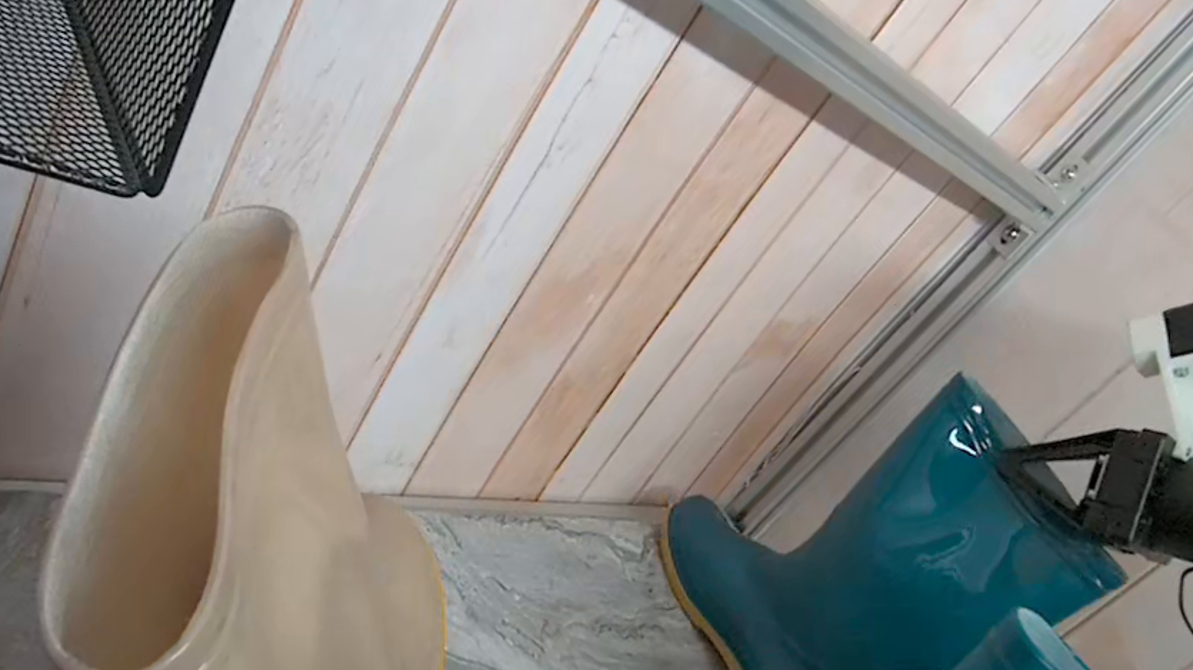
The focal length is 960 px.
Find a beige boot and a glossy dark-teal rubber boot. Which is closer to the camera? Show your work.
Beige boot: pixel (242, 593), depth ≈ 23.6 cm
Glossy dark-teal rubber boot: pixel (842, 665), depth ≈ 64.3 cm
Depths: 23.6 < 64.3
Closer to the camera: beige boot
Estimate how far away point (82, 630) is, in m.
0.21
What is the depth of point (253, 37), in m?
0.42
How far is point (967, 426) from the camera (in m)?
0.60
